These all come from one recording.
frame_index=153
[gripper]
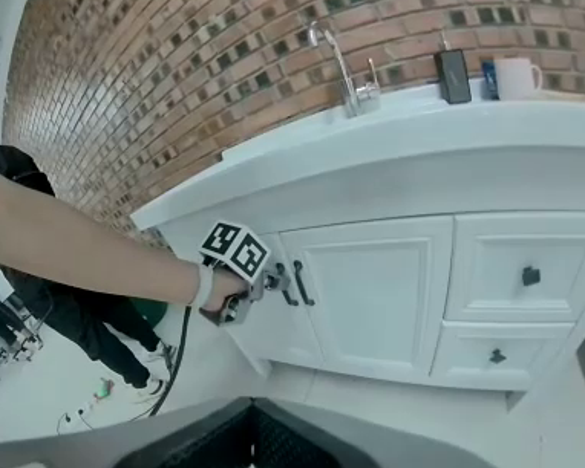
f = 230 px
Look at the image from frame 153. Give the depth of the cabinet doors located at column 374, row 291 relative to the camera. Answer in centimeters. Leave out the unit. 43.7
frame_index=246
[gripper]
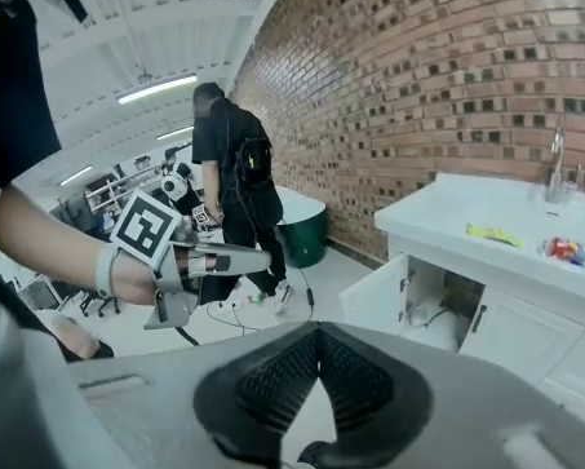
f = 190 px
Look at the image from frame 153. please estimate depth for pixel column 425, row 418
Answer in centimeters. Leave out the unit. 53.9
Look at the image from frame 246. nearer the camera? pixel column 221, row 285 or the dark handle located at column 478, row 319 pixel column 221, row 285
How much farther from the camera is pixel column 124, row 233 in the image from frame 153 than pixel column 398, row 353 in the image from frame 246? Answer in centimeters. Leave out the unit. 137.2
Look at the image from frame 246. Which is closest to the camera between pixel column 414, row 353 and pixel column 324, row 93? pixel column 414, row 353
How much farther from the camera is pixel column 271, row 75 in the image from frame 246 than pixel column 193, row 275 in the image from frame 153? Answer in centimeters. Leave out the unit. 133.4
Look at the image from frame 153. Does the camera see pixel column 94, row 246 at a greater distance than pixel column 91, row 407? No.
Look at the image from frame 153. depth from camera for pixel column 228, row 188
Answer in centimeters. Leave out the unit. 37.4
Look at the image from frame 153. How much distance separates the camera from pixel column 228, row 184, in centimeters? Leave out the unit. 37.0
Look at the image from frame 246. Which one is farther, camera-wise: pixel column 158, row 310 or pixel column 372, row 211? pixel column 372, row 211
